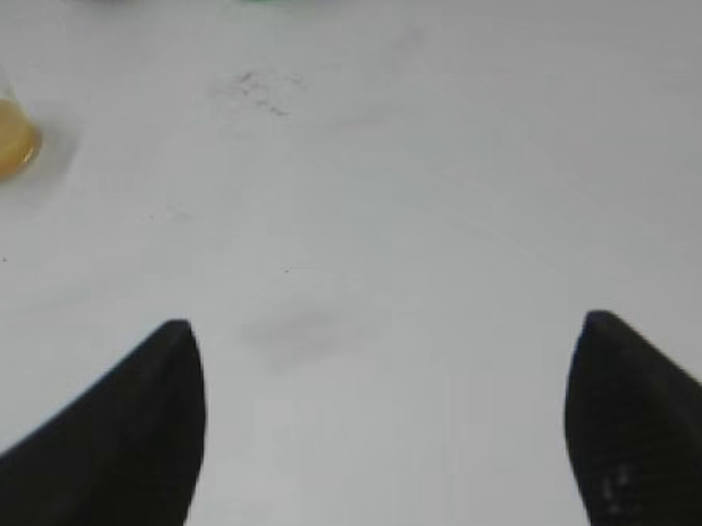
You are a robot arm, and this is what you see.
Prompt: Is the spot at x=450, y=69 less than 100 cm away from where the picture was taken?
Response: yes

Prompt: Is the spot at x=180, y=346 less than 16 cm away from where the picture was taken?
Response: yes

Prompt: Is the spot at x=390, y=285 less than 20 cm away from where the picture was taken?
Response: no

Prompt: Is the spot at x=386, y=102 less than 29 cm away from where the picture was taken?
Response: no

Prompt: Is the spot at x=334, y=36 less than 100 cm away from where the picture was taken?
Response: yes

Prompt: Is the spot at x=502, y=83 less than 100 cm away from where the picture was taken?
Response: yes

